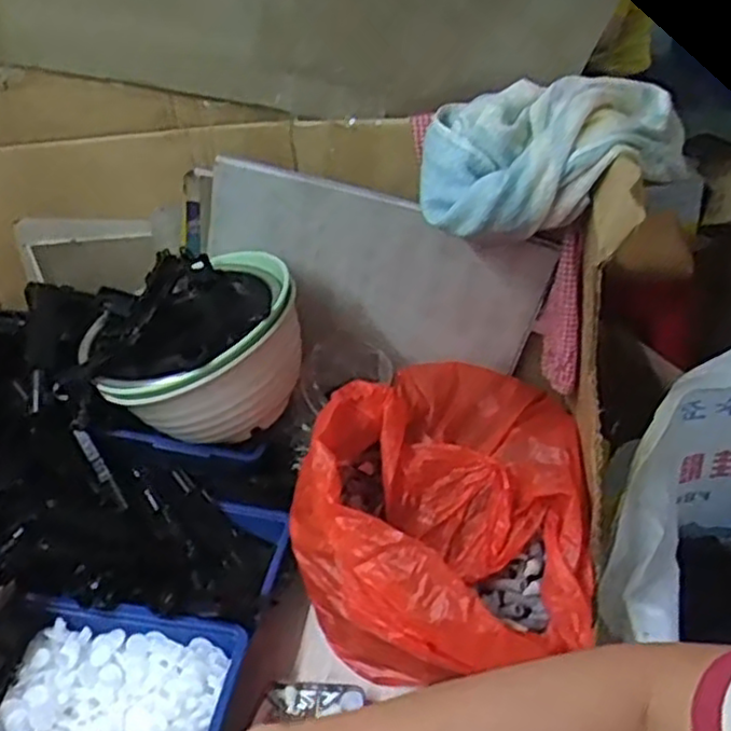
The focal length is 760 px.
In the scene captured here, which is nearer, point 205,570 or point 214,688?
point 214,688

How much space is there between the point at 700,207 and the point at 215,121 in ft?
3.588

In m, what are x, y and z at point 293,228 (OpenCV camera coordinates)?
(-0.058, -0.112, 0.620)

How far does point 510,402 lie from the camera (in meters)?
0.636

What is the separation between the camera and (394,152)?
0.587 m

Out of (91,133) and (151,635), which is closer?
(151,635)

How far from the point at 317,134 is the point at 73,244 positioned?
0.798 ft

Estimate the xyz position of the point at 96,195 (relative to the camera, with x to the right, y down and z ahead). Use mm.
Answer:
(-230, -145, 651)

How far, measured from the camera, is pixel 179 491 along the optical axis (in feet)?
1.968

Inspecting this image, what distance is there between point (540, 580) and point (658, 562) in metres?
0.108

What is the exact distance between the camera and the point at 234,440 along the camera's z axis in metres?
0.599

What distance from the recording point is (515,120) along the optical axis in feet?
1.736

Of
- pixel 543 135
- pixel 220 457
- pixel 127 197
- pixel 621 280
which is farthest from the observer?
pixel 621 280

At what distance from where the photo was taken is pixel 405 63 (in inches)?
26.74

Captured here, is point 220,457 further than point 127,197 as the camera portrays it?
No

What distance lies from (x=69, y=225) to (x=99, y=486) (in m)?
0.241

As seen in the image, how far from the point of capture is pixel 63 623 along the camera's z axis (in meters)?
0.511

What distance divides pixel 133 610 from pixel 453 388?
0.306m

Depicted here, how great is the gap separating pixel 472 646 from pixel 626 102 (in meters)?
0.376

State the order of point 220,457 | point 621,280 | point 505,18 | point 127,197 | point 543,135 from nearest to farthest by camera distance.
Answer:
1. point 505,18
2. point 543,135
3. point 220,457
4. point 127,197
5. point 621,280

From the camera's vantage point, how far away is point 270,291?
0.608 m

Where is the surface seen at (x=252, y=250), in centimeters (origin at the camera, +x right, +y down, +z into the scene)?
(-9.4, -9.6, 63.6)

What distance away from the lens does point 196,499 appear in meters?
0.599
